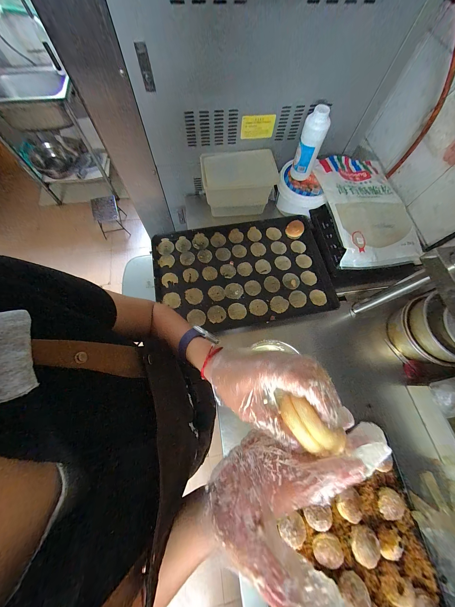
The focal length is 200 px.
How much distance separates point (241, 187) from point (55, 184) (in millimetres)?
1851

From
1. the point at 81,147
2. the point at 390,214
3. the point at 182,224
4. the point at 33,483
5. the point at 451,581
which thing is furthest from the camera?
the point at 81,147

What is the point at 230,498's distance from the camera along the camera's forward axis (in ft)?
0.653

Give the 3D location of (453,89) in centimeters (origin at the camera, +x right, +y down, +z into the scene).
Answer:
(66.6, -63.0, 59.2)

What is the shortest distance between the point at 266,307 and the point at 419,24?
832 millimetres

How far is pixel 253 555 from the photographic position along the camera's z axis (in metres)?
0.153

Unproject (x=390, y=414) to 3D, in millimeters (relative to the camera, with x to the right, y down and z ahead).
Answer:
(525, 357, 647)

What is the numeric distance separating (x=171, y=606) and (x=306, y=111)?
2.286 meters

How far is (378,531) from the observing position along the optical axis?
1.579ft

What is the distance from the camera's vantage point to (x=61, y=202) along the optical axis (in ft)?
5.864

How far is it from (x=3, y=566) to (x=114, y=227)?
1865 mm

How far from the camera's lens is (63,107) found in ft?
4.095

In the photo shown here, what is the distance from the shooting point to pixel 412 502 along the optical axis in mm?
505

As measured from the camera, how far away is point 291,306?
2.268 feet

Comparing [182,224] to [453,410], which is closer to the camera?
[453,410]

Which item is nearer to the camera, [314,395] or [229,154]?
[314,395]

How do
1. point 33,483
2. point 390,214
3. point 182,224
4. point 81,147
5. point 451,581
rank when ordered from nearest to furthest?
point 33,483, point 451,581, point 390,214, point 182,224, point 81,147

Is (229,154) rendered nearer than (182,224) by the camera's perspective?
Yes

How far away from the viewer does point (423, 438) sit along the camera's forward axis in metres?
0.574

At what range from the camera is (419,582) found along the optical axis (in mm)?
458

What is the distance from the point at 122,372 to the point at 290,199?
2.698ft

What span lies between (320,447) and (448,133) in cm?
100.0

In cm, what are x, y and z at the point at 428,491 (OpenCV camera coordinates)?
(53.1, 49.5, 53.1)
